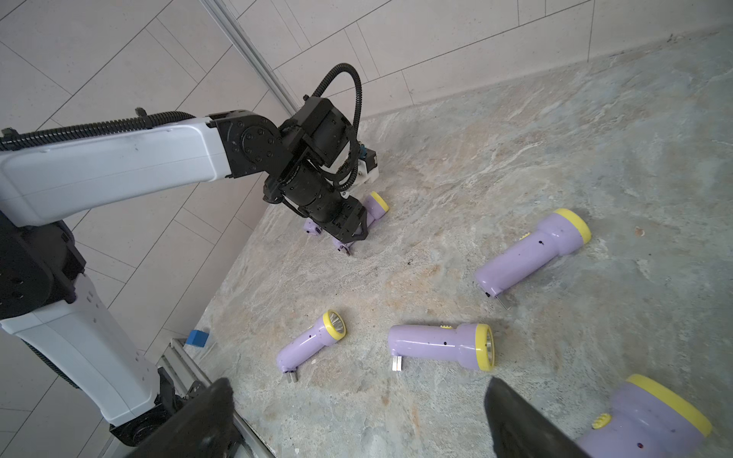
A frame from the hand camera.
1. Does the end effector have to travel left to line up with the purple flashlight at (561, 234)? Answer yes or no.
No.
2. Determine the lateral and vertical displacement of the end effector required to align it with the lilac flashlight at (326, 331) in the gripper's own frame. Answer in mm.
The sideways and vertical offset from the gripper's axis to the lilac flashlight at (326, 331) is 46 mm to the left and 201 mm down.
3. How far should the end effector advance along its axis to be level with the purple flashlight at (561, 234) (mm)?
Still 198 mm.
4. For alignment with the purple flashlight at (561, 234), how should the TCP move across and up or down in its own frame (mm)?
Move 227 mm to the right and 31 mm down.
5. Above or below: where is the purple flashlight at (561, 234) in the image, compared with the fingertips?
In the image, the purple flashlight at (561, 234) is above the fingertips.
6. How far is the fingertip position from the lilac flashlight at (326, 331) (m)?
About 0.311 m.
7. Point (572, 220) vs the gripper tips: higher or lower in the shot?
In the shot, point (572, 220) appears higher than the gripper tips.
